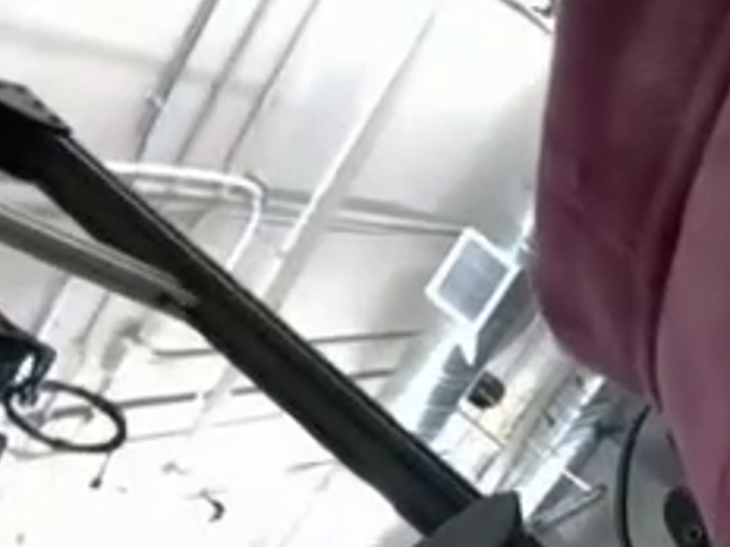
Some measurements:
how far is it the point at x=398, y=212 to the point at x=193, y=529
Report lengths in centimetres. roughly 150.2 centimetres
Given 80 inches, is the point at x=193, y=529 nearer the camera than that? no
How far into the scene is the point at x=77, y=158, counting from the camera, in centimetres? roughly 77.1 centimetres
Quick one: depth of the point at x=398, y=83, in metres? roughly 3.469 metres
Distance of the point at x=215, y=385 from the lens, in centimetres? roughly 372.7 centimetres
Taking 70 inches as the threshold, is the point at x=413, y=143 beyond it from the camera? yes
